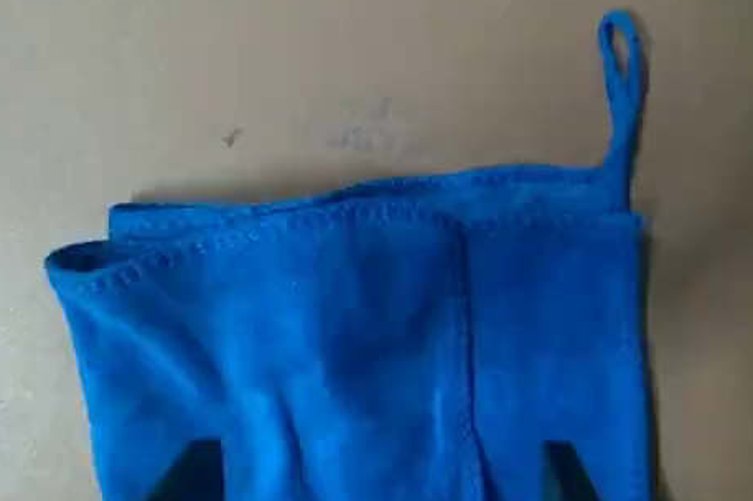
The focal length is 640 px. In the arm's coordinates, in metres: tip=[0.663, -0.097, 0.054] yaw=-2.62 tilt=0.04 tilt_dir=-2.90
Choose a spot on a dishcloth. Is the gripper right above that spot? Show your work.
Dishcloth: at (369, 393)
Going straight down, the gripper lands at: (387, 401)
Gap right in the image ≈ -0.005 m
Gap up in the image ≈ 0.003 m
Image right, in the arm's axes = (cos(yaw), sin(yaw)) = (cos(-2.62), sin(-2.62)) = (-0.867, -0.498)
Image up, in the arm's axes = (-sin(yaw), cos(yaw)) = (0.498, -0.867)
Move = gap right × image right + gap up × image up = -0.005 × (-0.867, -0.498) + 0.003 × (0.498, -0.867) = (0.006, 0.000) m
Goal = tip + move = (0.663, -0.097) + (0.006, 0.000) = (0.669, -0.097) m
Length of the move = √(0.006² + 0.000²) = 0.006 m
Lined up (within 0.02 m)? 0.006 < 0.02, so yes
